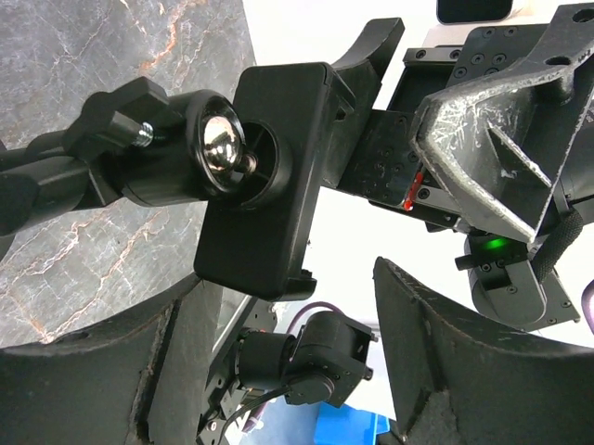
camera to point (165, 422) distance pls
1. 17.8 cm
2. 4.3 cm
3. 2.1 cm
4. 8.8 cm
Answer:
4
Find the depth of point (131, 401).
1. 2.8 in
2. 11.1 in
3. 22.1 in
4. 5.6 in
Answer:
1
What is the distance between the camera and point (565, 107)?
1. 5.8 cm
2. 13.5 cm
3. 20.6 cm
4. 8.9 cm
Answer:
2
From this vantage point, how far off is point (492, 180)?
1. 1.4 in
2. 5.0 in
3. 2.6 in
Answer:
2
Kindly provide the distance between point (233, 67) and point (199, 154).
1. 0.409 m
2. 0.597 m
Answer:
1
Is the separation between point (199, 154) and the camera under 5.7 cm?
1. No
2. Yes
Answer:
1
